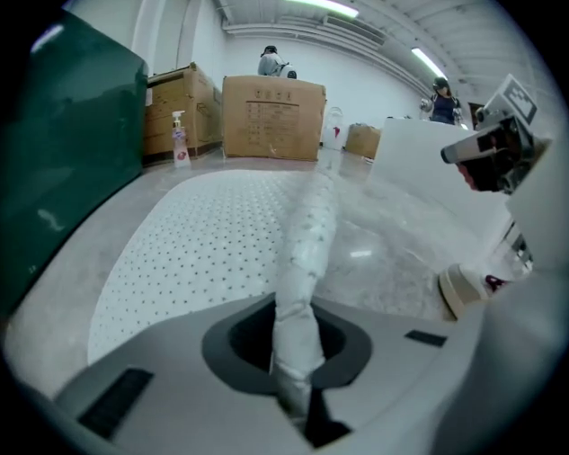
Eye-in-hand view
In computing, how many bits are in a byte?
Eight bits

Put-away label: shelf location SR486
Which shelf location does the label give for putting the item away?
Shelf location SR486

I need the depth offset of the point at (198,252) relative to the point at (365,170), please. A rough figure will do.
about -67 cm

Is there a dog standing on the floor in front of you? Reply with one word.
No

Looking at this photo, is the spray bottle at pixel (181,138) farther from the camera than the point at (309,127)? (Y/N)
N

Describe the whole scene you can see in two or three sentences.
A wide fisheye view shows a bright indoor room with a shiny floor, a white dotted mat and cardboard boxes near the back wall. A pump bottle stands by the boxes, and a large dark green object is on the left. People are visible in the background, and some equipment and a shoe are on the right.

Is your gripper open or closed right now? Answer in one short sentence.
It looks closed around a long white piece of material.

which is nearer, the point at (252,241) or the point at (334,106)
the point at (252,241)

